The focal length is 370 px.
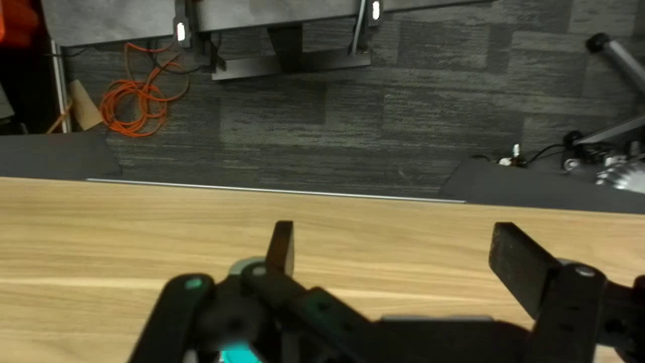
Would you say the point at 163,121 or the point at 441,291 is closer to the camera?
the point at 441,291

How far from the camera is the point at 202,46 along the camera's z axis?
50.8 centimetres

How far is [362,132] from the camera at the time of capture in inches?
60.20

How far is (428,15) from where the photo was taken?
1.47 m

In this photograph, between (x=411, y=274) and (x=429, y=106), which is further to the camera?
(x=429, y=106)

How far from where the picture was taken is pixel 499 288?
1.643ft

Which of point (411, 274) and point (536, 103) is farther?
point (536, 103)

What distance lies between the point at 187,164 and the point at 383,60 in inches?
35.44

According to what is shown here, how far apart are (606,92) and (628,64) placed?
12.9 cm

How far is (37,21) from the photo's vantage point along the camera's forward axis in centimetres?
129.1

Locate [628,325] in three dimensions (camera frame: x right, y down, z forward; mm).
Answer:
(91, 42, 110)

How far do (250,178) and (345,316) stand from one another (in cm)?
148.2

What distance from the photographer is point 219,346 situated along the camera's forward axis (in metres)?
0.11

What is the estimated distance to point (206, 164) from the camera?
4.975 feet

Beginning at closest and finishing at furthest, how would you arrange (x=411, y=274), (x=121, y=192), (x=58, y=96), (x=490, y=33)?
(x=121, y=192)
(x=411, y=274)
(x=58, y=96)
(x=490, y=33)

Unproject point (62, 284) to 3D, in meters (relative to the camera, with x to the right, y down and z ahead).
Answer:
(-0.324, 0.125, 0.459)

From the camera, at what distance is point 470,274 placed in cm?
49.4

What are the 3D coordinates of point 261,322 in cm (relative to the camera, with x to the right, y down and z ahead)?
(-1.9, 4.1, 11.0)

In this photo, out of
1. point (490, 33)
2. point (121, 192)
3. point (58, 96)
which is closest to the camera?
point (121, 192)

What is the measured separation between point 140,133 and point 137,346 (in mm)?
1569

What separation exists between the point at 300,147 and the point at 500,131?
33.40 inches

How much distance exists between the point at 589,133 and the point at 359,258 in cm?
157.1

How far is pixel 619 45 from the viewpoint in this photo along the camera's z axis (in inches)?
57.51
